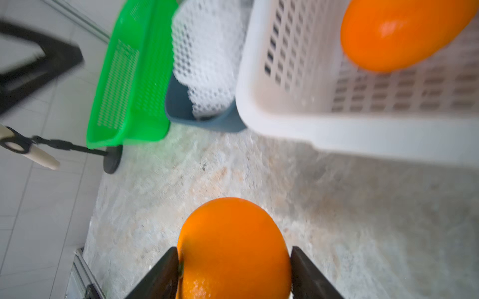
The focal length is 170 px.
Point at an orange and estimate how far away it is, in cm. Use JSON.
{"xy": [233, 254], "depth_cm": 7.7}
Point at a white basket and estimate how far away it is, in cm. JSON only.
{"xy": [315, 78], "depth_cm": 17.5}
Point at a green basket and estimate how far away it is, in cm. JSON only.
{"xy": [128, 119], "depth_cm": 29.8}
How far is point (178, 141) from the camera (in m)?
0.355
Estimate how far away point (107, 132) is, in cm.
47.8
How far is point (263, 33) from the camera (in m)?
0.127
